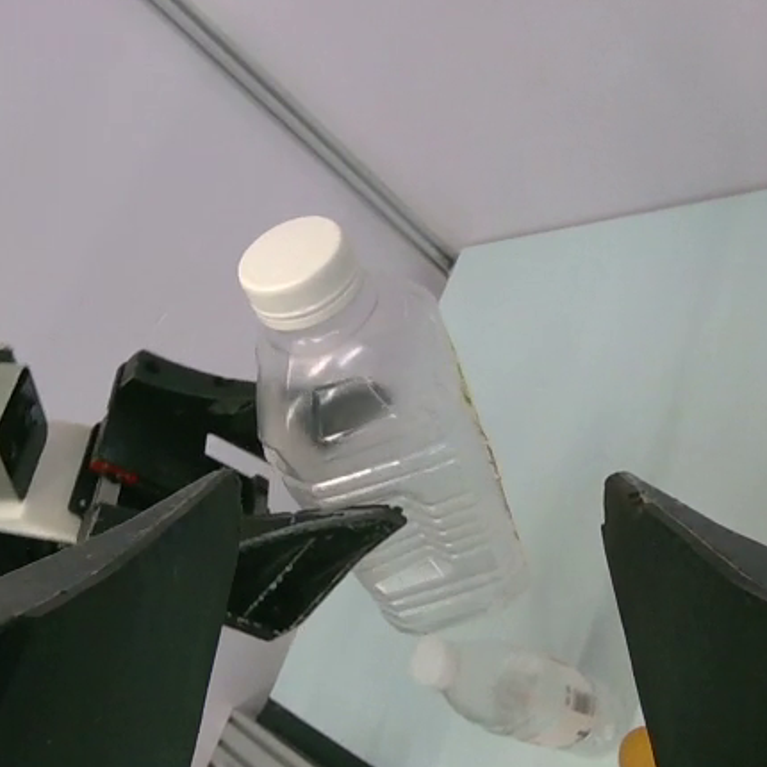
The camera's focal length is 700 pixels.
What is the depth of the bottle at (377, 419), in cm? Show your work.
True size ~ 8.1 cm
Edges: (270, 459), (464, 388)
Size in pixels = sqrt((464 - 270)**2 + (459 - 388)**2) = 207 px
Depth = focal length * true size / size in pixels = 700 * 8.1 / 207 = 27.4 cm
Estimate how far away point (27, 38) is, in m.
0.751
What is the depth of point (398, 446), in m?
0.267
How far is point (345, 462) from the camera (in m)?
0.268
